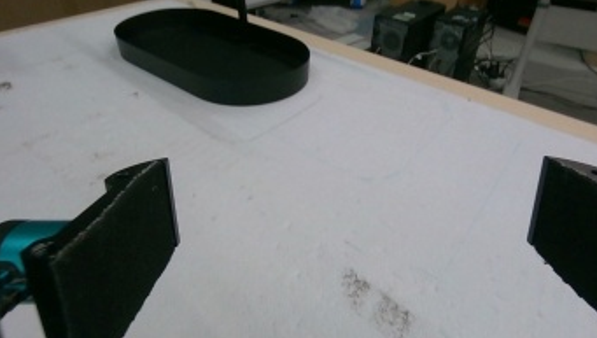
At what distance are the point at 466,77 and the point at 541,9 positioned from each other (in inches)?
18.88

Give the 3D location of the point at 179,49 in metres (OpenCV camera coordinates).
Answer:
(-0.166, -0.167, 0.531)

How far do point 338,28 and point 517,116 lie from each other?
2395 mm

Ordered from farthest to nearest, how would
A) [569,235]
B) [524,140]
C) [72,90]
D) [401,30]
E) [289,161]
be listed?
[401,30] > [72,90] > [524,140] > [289,161] > [569,235]

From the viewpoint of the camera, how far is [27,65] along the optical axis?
0.491 metres

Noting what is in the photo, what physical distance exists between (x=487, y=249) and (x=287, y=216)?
0.474 ft

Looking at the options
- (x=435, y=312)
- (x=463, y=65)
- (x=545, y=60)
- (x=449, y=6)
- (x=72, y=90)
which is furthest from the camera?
(x=449, y=6)

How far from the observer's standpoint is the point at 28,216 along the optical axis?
28.6 cm

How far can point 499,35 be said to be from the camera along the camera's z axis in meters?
2.431

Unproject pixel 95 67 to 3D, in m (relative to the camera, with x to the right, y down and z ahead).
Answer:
(-0.258, -0.130, 0.487)

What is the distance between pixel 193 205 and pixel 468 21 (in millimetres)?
1721

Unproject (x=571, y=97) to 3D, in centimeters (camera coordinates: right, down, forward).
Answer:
(134.2, -35.2, 180.0)

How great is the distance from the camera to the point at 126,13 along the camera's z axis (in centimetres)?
66.0

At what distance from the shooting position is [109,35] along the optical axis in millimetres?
575

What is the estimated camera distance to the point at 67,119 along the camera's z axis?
0.389m

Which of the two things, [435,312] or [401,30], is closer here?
[435,312]

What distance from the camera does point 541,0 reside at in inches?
57.26

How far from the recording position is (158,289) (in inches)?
9.41

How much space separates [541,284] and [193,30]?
0.555 metres

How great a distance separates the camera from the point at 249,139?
1.202 feet

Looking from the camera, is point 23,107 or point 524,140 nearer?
point 524,140

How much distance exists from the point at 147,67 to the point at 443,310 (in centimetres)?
42.0

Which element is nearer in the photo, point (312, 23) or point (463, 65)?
point (463, 65)
